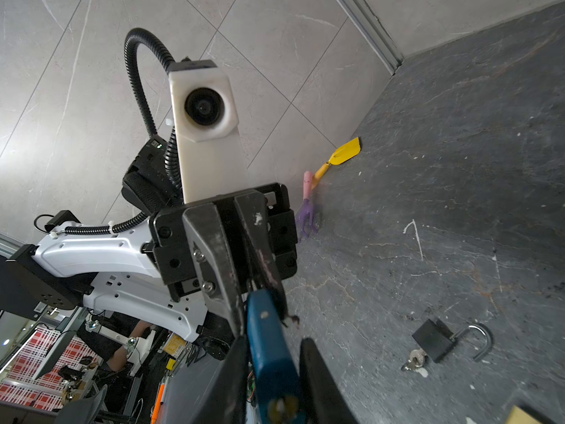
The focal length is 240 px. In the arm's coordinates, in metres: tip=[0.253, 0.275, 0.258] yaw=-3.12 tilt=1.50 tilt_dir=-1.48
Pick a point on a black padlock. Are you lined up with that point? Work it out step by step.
Black padlock: at (433, 341)
Going straight down, the gripper lands at: (271, 347)
Offset right in the image ~ 0.001 m
Offset up in the image ~ 0.093 m
Image right, in the arm's axes = (cos(yaw), sin(yaw)) = (cos(-3.12), sin(-3.12)) = (-1.000, -0.022)
Image up, in the arm's axes = (-sin(yaw), cos(yaw)) = (0.022, -1.000)
Move = offset right * image right + offset up * image up = 0.001 * (-1.000, -0.022) + 0.093 * (0.022, -1.000) = (0.001, -0.093) m
New position = tip + move = (0.253, 0.275) + (0.001, -0.093) = (0.254, 0.182) m
Length of the move = sqrt(0.001**2 + (-0.093)**2) = 0.093 m
Lined up (within 0.02 m)? 0.093 >= 0.02, so no
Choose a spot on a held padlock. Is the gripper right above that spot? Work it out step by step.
Held padlock: at (273, 352)
Going straight down, the gripper lands at: (271, 347)
Offset right in the image ~ 0.016 m
Offset up in the image ~ -0.013 m
Image right, in the arm's axes = (cos(yaw), sin(yaw)) = (cos(-3.12), sin(-3.12)) = (-1.000, -0.022)
Image up, in the arm's axes = (-sin(yaw), cos(yaw)) = (0.022, -1.000)
Move = offset right * image right + offset up * image up = 0.016 * (-1.000, -0.022) + (-0.013) * (0.022, -1.000) = (-0.016, 0.013) m
New position = tip + move = (0.253, 0.275) + (-0.016, 0.013) = (0.237, 0.288) m
Length of the move = sqrt((-0.016)**2 + 0.013**2) = 0.021 m
Lined up (within 0.02 m)? 0.021 >= 0.02, so no
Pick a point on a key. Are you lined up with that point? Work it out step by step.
Key: at (413, 359)
Going straight down, the gripper lands at: (271, 347)
Offset right in the image ~ -0.029 m (measured parallel to the ground, though from here the point appears right of the landing spot)
Offset up in the image ~ 0.088 m (measured parallel to the ground, though from here the point appears below the landing spot)
Image right, in the arm's axes = (cos(yaw), sin(yaw)) = (cos(-3.12), sin(-3.12)) = (-1.000, -0.022)
Image up, in the arm's axes = (-sin(yaw), cos(yaw)) = (0.022, -1.000)
Move = offset right * image right + offset up * image up = -0.029 * (-1.000, -0.022) + 0.088 * (0.022, -1.000) = (0.031, -0.087) m
New position = tip + move = (0.253, 0.275) + (0.031, -0.087) = (0.284, 0.188) m
Length of the move = sqrt(0.031**2 + (-0.087)**2) = 0.092 m
Lined up (within 0.02 m)? 0.092 >= 0.02, so no
